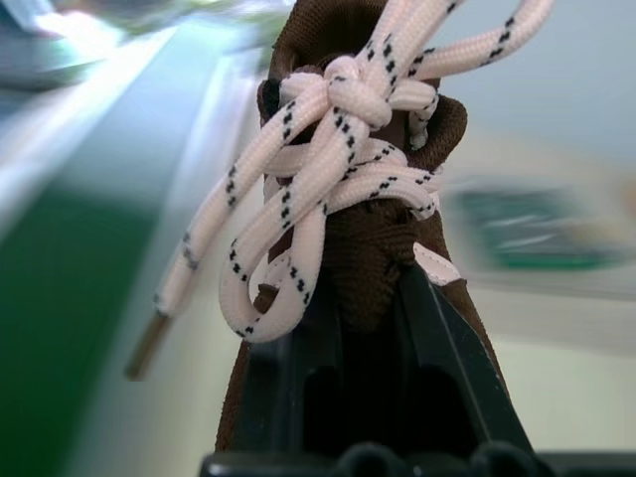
Prompt: Check whether point [308, 247] lies at a greater depth than point [571, 261]. Yes or no?
Response: no

Prompt: How far does point [360, 176] lie from the point of view of this shot? Answer in a sentence.
Response: It's 0.070 m away.

Prompt: depth of point [404, 291]
Tell me briefly.
Response: Close to 0.068 m.

